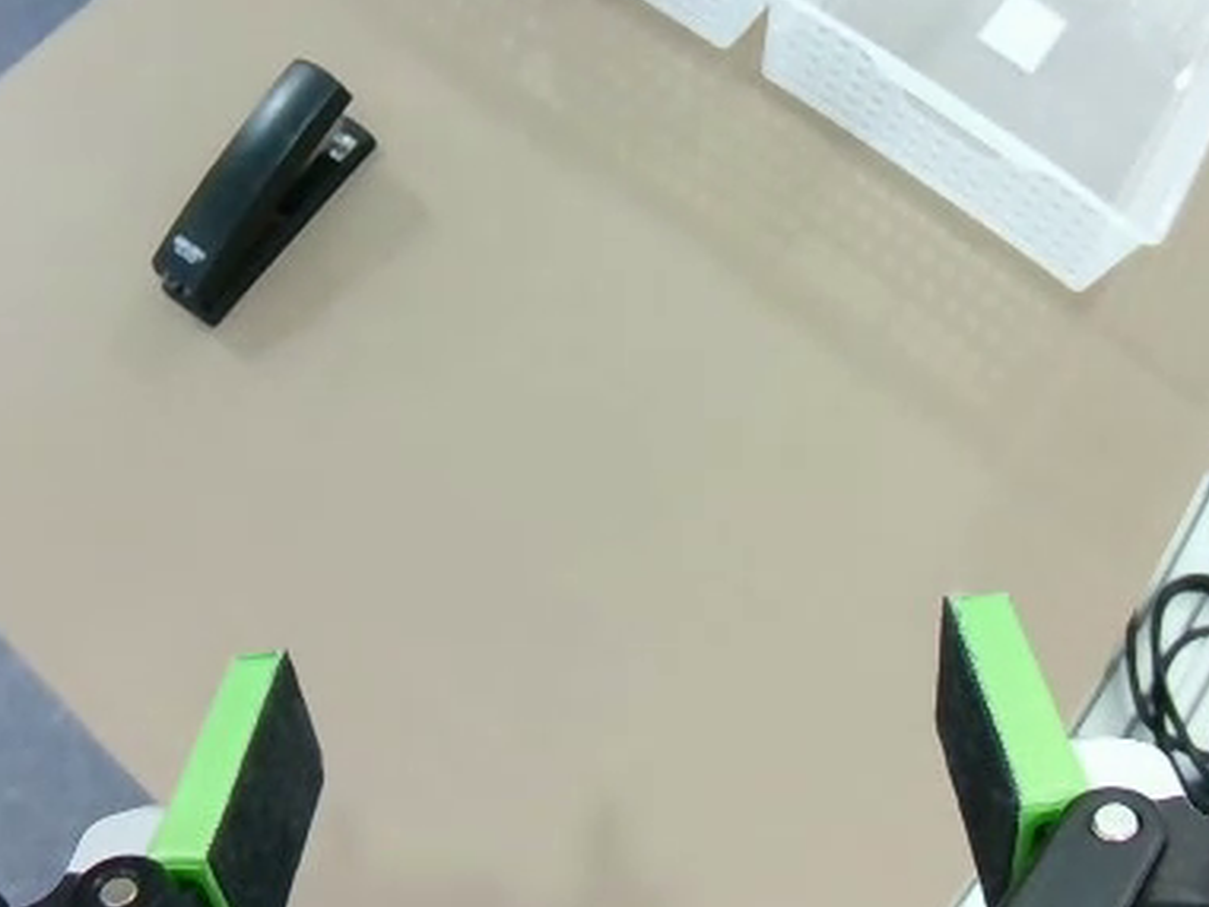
1. Is a left pan the correct fix for the black stapler at pixel (x=299, y=144) being off-centre?
yes
2. Starting at the middle of the photo, does the path to the small white label at pixel (x=1026, y=30) head away from or towards the left border?
away from
3. Where would you grab the small white label at pixel (x=1026, y=30), its left or right side, to pull it out toward the nearest side edge of the image?
right
